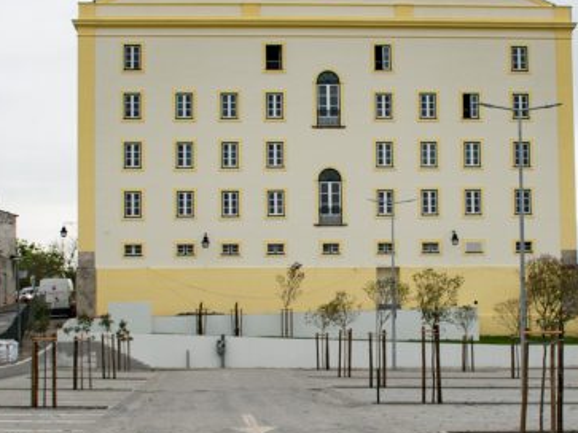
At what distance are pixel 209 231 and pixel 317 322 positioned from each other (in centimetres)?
888

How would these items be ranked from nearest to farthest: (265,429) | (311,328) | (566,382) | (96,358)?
(265,429) < (566,382) < (96,358) < (311,328)

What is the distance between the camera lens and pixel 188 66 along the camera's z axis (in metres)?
77.6

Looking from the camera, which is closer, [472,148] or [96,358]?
[96,358]

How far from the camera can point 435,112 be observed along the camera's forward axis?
7877 cm

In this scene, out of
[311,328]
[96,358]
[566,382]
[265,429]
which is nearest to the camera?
[265,429]

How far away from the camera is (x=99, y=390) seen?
3551cm

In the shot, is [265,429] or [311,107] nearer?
[265,429]

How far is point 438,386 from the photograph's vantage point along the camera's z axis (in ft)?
89.5

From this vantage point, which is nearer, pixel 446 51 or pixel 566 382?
pixel 566 382

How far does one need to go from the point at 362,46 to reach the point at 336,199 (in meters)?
8.56

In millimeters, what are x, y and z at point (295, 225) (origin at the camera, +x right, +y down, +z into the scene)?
(364, 470, 77731)

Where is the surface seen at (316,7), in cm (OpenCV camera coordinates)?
(152, -1162, 7906)

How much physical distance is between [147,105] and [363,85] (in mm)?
11929

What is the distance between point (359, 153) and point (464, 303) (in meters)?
10.1

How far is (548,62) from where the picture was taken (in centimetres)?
7865

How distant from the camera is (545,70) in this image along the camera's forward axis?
78599 millimetres

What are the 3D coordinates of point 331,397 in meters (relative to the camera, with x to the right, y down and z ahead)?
(0.93, 3.88, 30.70)

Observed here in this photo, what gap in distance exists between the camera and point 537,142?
7785 centimetres

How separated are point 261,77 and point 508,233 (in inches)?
629

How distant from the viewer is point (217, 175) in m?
77.5

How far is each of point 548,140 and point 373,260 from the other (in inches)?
459

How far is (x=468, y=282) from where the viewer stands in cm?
7738
